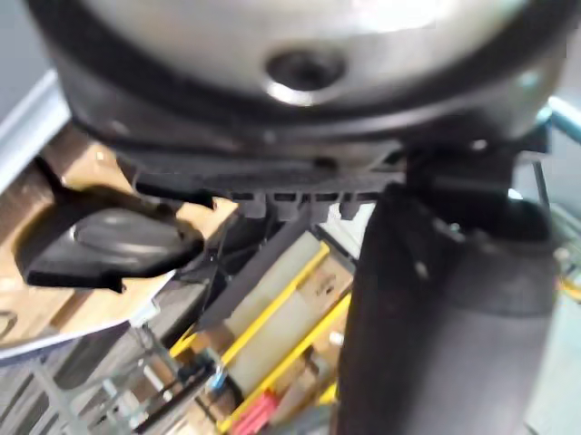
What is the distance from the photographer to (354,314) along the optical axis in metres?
0.065

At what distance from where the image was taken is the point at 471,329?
0.142ft

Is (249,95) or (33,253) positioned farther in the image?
(33,253)

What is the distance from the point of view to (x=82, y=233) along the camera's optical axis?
0.348 meters

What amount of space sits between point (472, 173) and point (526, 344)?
0.098ft

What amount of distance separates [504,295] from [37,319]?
2.007ft

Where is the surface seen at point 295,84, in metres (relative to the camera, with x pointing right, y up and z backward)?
(-0.001, 0.025, -0.046)

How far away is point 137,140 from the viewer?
0.053 m

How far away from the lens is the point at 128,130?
2.04 inches

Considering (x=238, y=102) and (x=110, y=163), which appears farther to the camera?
(x=110, y=163)

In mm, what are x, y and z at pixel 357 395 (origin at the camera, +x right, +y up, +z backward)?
(13, -39, -64)

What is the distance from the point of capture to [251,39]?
0.134 ft

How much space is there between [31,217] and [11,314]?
18.7 centimetres

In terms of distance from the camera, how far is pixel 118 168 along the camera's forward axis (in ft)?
1.091

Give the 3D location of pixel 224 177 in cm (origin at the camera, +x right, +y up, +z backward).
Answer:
(-2.1, 1.5, -7.4)

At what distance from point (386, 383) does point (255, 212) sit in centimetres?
7.6

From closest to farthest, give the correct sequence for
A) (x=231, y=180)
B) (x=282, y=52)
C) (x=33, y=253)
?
(x=282, y=52)
(x=231, y=180)
(x=33, y=253)

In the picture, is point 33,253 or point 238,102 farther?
point 33,253

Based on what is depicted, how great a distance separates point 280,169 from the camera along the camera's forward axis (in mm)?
60

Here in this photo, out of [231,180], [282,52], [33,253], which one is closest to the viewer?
[282,52]

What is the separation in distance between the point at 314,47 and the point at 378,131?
0.017 metres

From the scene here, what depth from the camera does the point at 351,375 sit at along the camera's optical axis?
66mm

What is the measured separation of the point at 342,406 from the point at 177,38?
87 mm
